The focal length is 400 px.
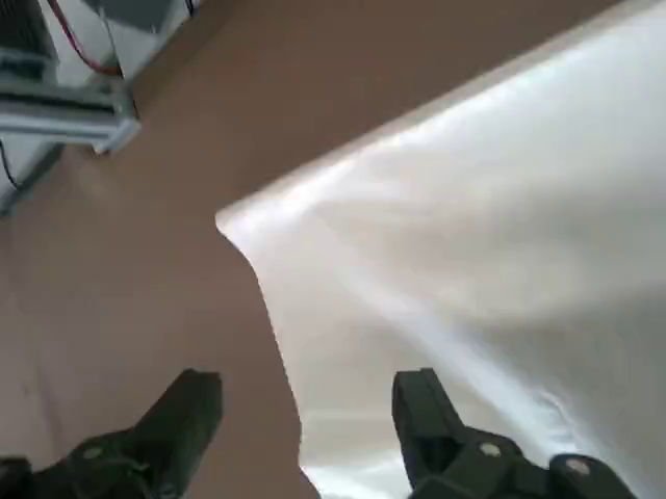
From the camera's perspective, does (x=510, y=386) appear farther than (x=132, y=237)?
No

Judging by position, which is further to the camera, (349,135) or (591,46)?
(349,135)

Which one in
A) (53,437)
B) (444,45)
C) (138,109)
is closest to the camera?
(444,45)

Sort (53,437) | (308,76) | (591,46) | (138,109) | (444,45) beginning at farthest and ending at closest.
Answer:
(53,437), (138,109), (308,76), (444,45), (591,46)

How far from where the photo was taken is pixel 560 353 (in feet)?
0.662

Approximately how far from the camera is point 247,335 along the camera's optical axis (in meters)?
0.342

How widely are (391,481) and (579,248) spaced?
0.643 ft

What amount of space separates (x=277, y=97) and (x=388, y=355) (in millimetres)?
196

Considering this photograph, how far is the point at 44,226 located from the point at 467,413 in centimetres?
60.0

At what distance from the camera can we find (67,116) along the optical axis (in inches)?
13.84

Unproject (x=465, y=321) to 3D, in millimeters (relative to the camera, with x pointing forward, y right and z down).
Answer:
(227, 73, 39)

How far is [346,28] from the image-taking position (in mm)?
249

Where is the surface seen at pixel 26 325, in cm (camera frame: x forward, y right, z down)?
(65.4, -50.8, 11.9)

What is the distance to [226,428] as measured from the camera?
0.378 meters

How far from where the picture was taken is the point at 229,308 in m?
0.351

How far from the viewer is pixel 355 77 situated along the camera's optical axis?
25.0 cm

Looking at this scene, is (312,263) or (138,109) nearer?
(312,263)

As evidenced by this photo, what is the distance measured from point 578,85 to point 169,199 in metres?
0.335

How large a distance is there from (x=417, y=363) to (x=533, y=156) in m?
0.135

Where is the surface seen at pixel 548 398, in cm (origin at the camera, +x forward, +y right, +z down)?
(20.8, 11.1, 7.5)

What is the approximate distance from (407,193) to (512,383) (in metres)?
0.120

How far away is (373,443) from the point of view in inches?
10.96

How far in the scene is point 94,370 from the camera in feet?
1.737
